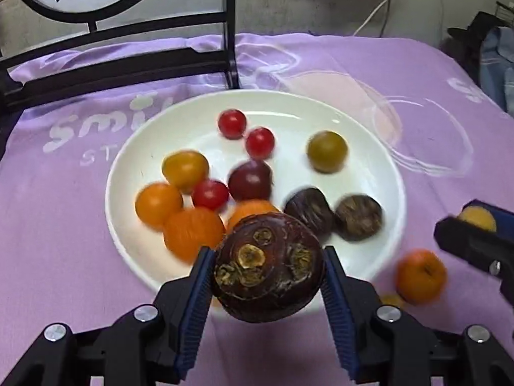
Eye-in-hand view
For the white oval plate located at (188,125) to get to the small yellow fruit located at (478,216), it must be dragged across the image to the right.
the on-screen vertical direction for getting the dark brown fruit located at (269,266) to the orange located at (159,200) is up
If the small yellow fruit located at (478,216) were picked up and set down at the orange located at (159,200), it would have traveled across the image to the left.
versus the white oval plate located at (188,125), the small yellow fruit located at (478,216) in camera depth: closer
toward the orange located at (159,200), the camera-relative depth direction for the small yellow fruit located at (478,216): farther
